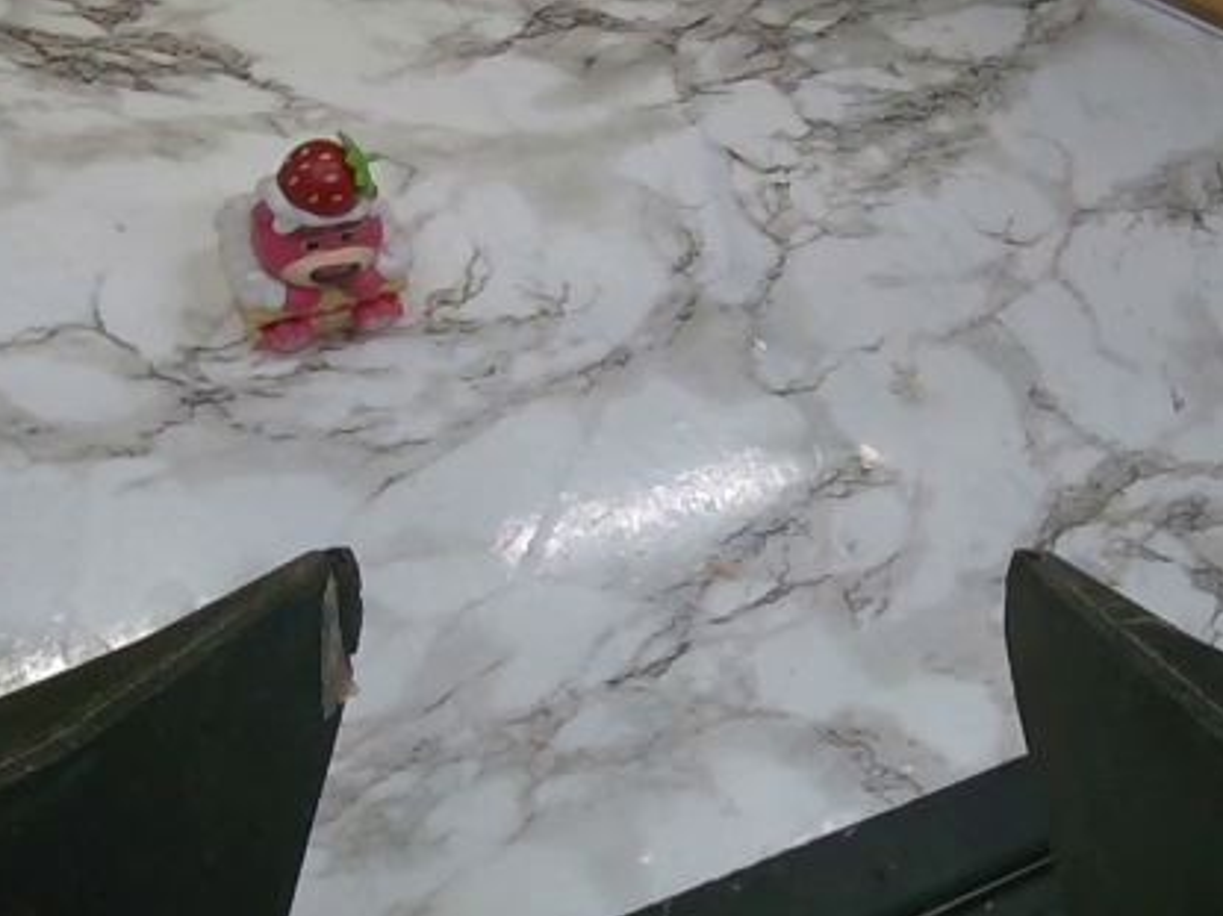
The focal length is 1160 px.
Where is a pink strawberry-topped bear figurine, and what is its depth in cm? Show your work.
Location: (316, 257)
Edge pixels: (230, 283), (390, 215)
Size in the image = √((390 − 230)² + (283 − 215)²) = 174 px
Real size ≈ 4.9 cm
Depth = focal length × real size ÷ size in the image = 1160 × 4.9 ÷ 174 = 32.7 cm
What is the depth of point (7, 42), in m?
0.356
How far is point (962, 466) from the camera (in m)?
0.435
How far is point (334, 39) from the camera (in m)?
0.396
